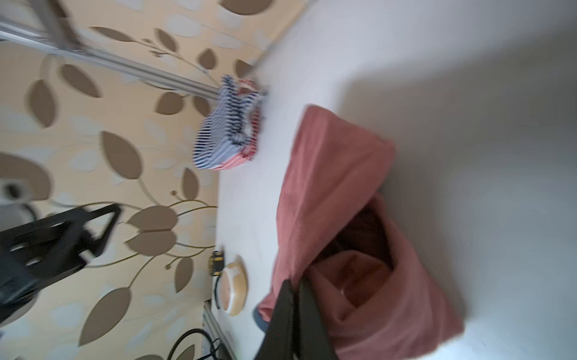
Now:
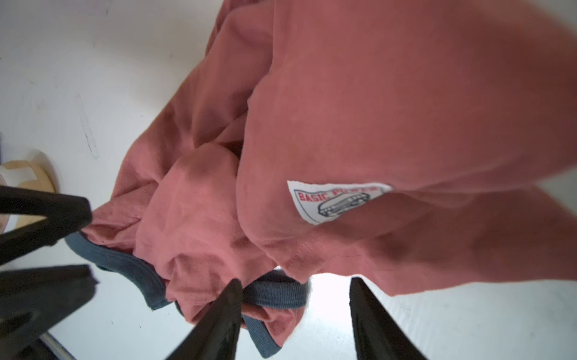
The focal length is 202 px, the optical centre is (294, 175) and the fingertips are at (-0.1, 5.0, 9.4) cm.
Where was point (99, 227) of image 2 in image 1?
[265, 309]
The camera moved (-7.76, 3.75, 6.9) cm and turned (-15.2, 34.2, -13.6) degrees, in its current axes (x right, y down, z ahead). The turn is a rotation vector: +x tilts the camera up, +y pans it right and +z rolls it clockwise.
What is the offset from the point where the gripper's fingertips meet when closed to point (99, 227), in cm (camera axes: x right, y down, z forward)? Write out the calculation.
Same point in image 1: (265, 309)
Lens distortion: small, but non-square pixels can throw off triangulation
Estimated depth ≈ 18.1 cm
Right of the camera ≈ -17.6 cm
Down from the camera ≈ 4.4 cm
Offset = (right, down, depth) − fingertips = (-17.6, 4.4, 18.1) − (-0.1, 5.0, 9.4) = (-17.5, -0.6, 8.7) cm
Would the fingertips close on that exact spot? no
